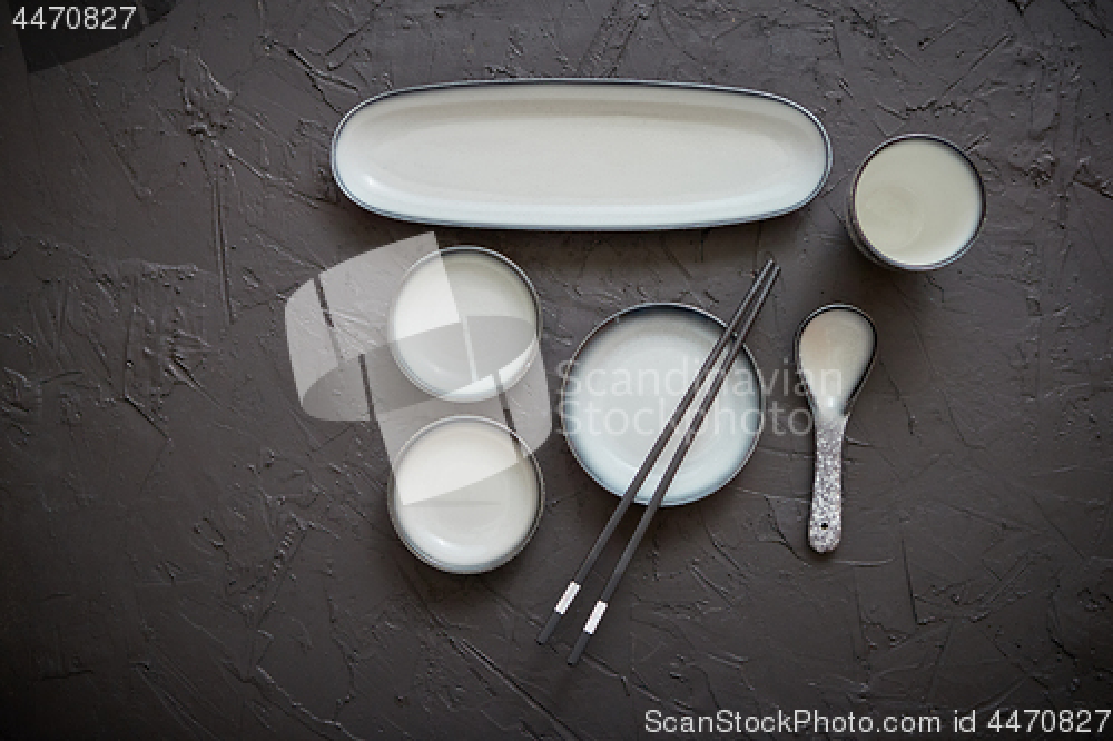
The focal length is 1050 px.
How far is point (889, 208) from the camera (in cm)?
55.0
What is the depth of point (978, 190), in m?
0.537
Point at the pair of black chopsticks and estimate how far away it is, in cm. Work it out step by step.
Pixel: (671, 470)
Endpoints: (568, 662), (773, 265)
Apparent span = sqrt((773 - 568)^2 + (662 - 265)^2) = 447 px
True span: about 23.0 cm
Depth = focal length * true span / apparent span = 1050 * 23.0 / 447 = 54.0 cm
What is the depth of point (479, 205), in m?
0.553
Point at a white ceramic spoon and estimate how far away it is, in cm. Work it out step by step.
Pixel: (831, 403)
Endpoints: (822, 552), (838, 305)
Apparent span = sqrt((838 - 822)^2 + (552 - 305)^2) = 248 px
True span: about 12.9 cm
Depth = focal length * true span / apparent span = 1050 * 12.9 / 248 = 54.6 cm
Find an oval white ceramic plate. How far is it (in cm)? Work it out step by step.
Pixel: (582, 156)
Endpoints: (332, 152), (826, 156)
Apparent span = sqrt((826 - 332)^2 + (156 - 152)^2) = 494 px
True span: about 26.2 cm
Depth = focal length * true span / apparent span = 1050 * 26.2 / 494 = 55.7 cm
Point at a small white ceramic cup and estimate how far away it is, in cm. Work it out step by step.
Pixel: (915, 203)
Endpoints: (855, 245), (973, 165)
Apparent span = sqrt((973 - 855)^2 + (245 - 165)^2) = 143 px
True span: about 7.4 cm
Depth = focal length * true span / apparent span = 1050 * 7.4 / 143 = 54.3 cm
